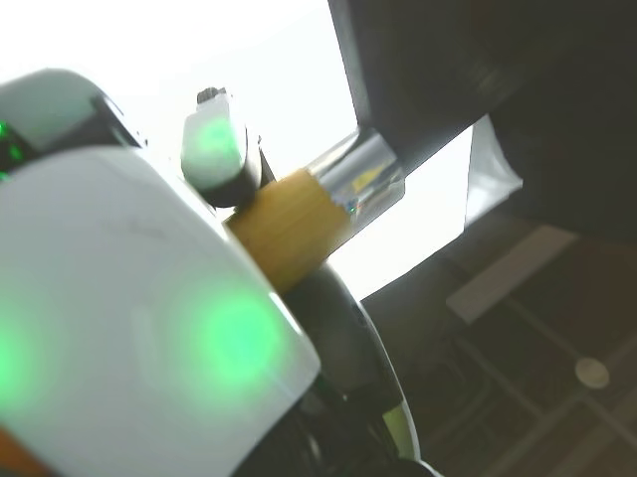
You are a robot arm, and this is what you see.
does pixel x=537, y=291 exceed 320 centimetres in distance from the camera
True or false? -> false
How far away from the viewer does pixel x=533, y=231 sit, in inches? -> ~84.8 inches
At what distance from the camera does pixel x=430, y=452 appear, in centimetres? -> ~201.0 centimetres
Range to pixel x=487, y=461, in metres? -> ~1.871 metres
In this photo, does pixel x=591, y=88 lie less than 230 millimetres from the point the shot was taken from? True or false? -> false
